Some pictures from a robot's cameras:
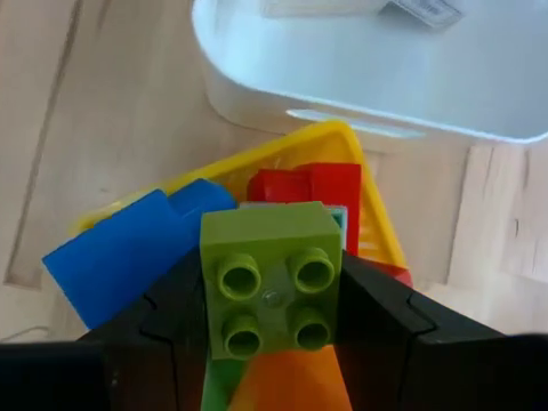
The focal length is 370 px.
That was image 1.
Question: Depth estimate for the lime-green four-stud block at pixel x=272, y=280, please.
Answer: 8.5 centimetres

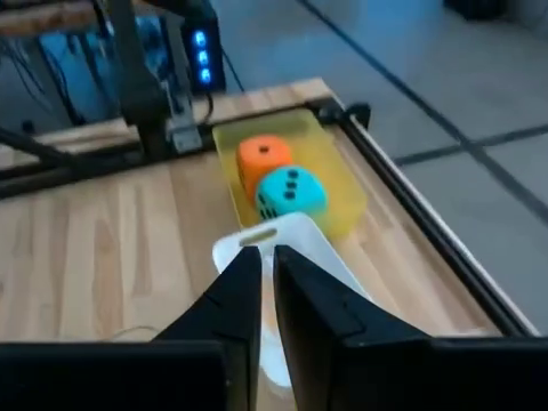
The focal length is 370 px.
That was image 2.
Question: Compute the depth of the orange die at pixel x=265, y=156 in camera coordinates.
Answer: 58.1 centimetres

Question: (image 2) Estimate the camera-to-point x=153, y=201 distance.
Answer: 63.3 centimetres

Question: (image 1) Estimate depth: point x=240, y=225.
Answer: 8.7 centimetres

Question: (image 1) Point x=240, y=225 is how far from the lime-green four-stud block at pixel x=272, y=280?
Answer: 1.5 centimetres

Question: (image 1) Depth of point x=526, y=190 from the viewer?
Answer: 23.6 centimetres

